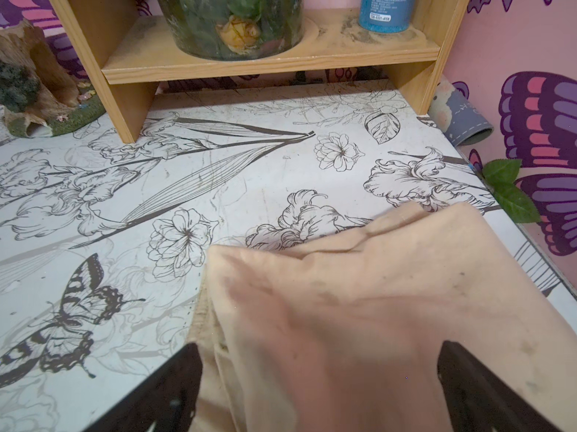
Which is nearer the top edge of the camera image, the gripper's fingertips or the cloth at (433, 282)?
the cloth at (433, 282)
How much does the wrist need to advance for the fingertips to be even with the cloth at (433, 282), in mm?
70 mm
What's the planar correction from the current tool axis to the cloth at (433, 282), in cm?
7.3 cm right; 2.5 cm down
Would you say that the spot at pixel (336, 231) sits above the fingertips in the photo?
yes
